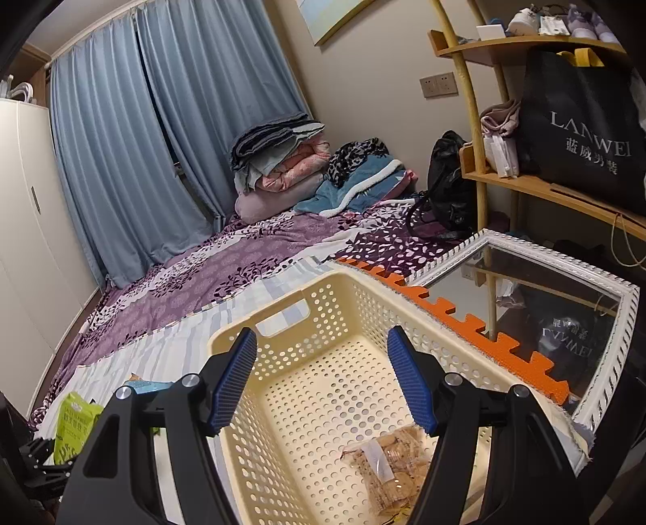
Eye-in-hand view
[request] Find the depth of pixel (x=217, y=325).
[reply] 524 millimeters
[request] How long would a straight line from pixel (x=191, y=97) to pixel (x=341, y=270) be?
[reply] 1639 millimeters
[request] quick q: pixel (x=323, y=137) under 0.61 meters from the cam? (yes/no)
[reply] no
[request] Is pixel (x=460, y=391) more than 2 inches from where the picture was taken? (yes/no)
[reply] yes
